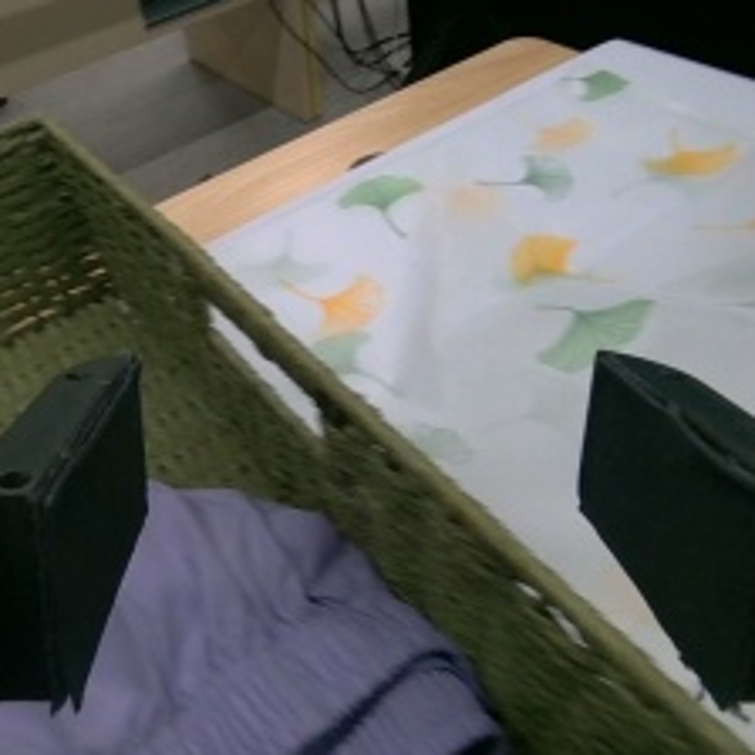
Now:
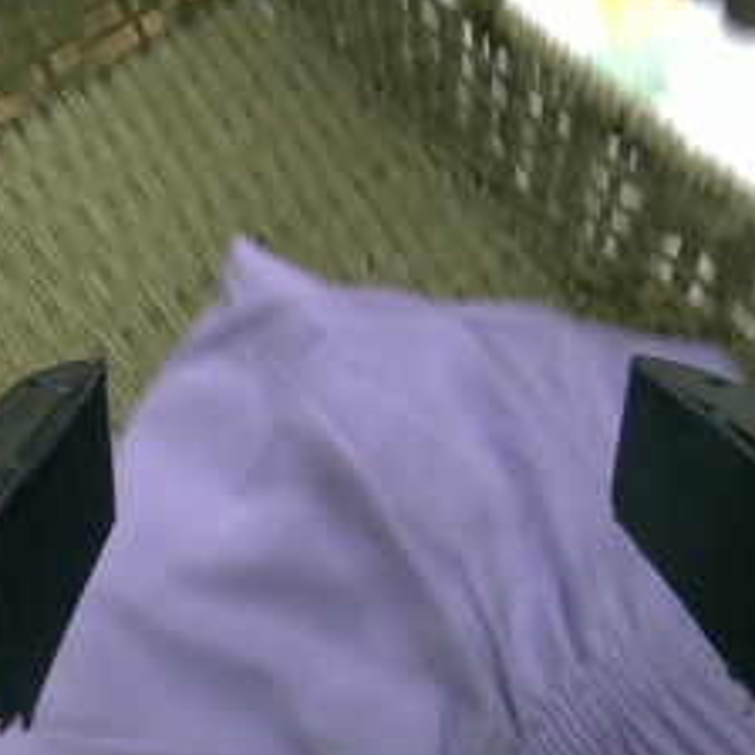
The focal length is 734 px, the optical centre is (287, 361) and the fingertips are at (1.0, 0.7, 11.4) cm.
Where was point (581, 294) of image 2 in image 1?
[284, 490]
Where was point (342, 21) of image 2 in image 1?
[163, 322]
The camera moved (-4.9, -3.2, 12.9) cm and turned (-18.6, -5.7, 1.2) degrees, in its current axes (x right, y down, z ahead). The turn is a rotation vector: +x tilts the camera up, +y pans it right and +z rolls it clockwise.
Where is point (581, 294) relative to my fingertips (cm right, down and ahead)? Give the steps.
Same point in image 1: (284, 490)
Lens distortion: small
Without the rotation = (284, 490) rotated by (18.6, 5.7, -1.2) degrees = (358, 249)
Parallax in x = 358 - 581 = -223 px
Pixels from centre = 358 - 287 = 71 px
Depth = (focal length * move right - pixels from centre * move ahead) / parallax = (734 * (-4.9) - 71 * 12.9) / (-223) = (-3596.6 - 915.9) / (-223) = -4512.5 / (-223) = 20.2 cm
Right of the camera = (x - centre x) * depth / focal length = (581 - 287) * 20.2 / 734 = 8.1 cm
Down from the camera = (y - centre y) * depth / focal length = (294 - 361) * 20.2 / 734 = -1.8 cm
From the fingertips = (right, down, depth) - fingertips = (8.1, -1.8, 20.2) - (1.0, 0.7, 11.4) = (7.1, -2.5, 8.8) cm
Between the fingers? no
